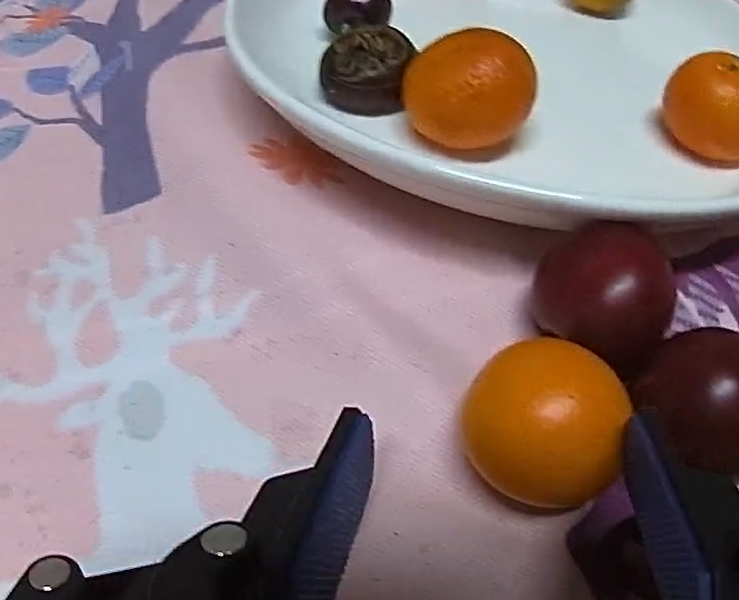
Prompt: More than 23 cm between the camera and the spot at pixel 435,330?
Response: no

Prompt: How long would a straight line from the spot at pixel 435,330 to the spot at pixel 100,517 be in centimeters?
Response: Roughly 10.0 cm in a straight line.

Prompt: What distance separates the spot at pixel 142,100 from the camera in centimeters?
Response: I'd estimate 22.6 cm.

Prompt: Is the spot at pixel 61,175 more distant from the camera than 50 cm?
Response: no

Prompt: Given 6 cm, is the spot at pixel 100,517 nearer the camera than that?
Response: no

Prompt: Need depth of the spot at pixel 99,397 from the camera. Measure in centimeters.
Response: That's 15.1 cm.

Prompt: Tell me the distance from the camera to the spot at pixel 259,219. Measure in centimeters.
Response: Around 18.5 cm.

